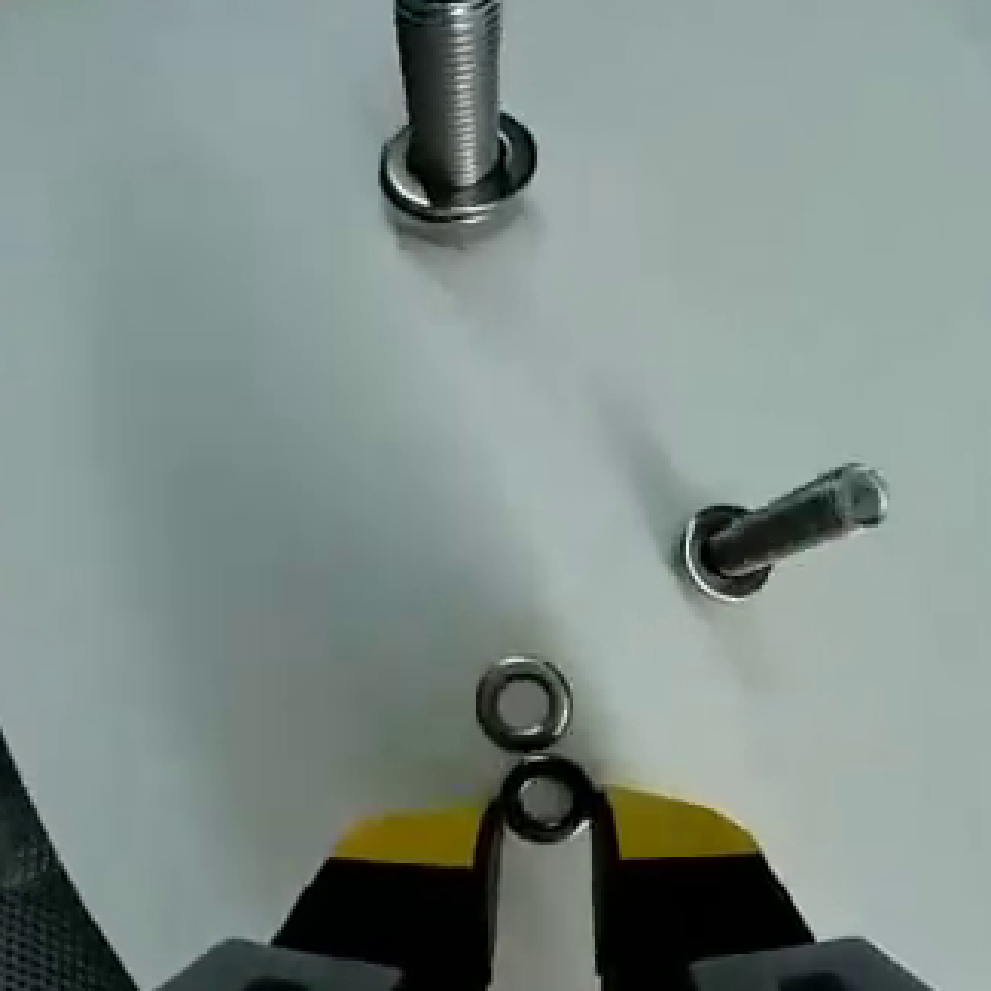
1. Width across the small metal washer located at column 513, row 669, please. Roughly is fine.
2 cm.
